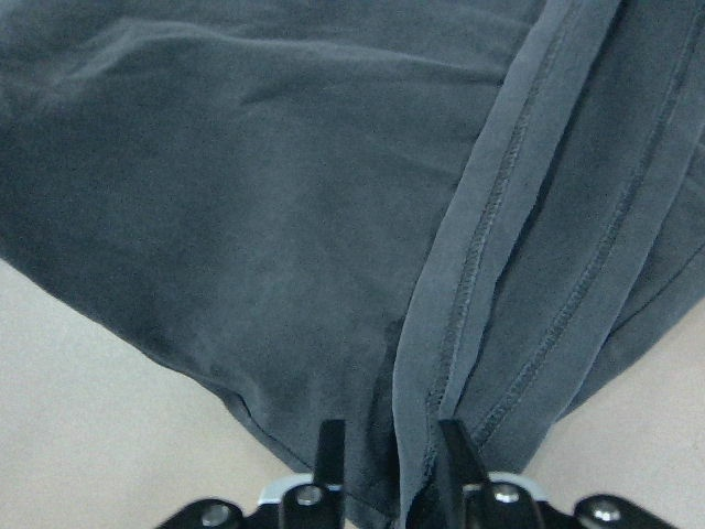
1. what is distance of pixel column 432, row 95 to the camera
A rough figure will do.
26 cm
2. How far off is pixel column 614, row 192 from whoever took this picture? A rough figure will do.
23 cm
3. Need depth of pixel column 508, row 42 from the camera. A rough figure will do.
27 cm
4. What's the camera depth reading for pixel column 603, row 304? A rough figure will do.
21 cm
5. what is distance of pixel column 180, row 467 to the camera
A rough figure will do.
26 cm
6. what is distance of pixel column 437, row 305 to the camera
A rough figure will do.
21 cm
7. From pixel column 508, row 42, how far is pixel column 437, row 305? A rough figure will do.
15 cm
